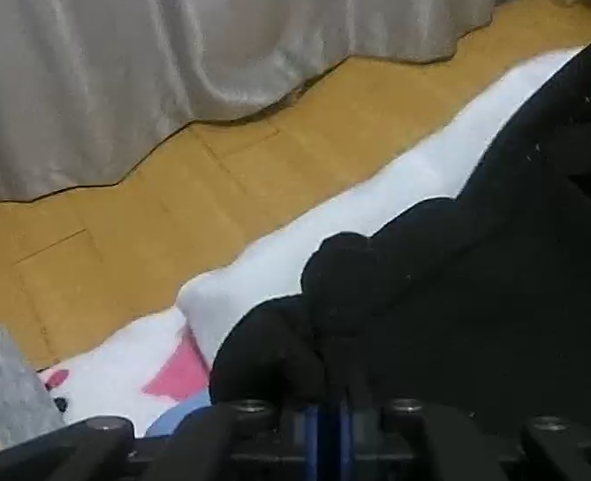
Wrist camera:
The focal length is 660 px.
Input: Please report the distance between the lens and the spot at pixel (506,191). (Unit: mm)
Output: 250
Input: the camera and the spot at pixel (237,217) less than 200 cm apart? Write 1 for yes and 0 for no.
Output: 1
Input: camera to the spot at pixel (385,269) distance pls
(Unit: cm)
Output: 22.9
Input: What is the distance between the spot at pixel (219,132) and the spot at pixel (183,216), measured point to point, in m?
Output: 0.212
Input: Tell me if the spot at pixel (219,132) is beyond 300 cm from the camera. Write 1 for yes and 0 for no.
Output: 0
